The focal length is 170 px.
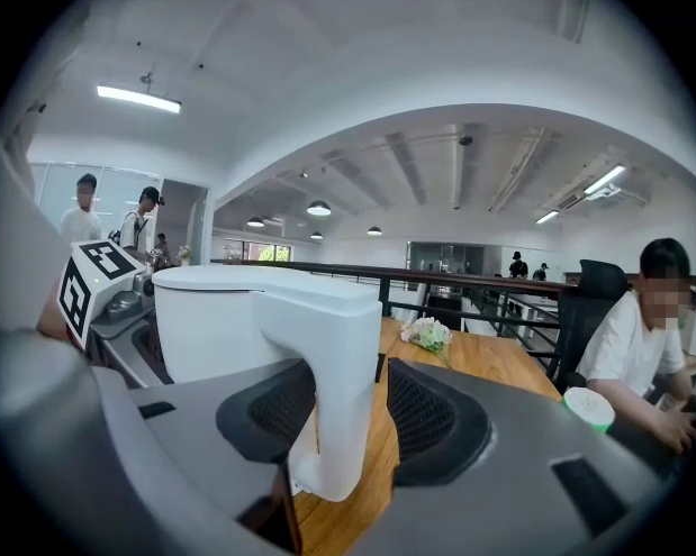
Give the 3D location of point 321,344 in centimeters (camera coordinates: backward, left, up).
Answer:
(-8.0, 1.3, -3.3)

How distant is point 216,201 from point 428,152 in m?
4.63

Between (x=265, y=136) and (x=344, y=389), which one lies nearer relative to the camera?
(x=344, y=389)

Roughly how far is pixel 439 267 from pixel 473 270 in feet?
4.09

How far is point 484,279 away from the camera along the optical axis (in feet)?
2.61

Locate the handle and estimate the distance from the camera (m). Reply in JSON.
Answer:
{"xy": [332, 373], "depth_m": 0.077}

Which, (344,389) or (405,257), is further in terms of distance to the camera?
(405,257)

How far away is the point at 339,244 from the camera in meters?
7.03

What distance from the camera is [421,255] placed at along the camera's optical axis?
236.81 inches

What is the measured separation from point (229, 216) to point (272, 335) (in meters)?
6.22

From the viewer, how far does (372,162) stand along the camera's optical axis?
3706mm

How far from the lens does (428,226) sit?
220.43 inches

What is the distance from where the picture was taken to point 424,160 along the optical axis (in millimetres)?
3382

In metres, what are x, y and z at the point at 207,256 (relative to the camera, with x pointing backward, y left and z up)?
(-2.705, 2.695, 0.407)

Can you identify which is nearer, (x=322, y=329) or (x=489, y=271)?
(x=322, y=329)

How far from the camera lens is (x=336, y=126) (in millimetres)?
1219

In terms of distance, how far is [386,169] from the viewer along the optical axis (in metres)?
3.93

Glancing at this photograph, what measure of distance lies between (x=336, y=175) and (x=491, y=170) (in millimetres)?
4000
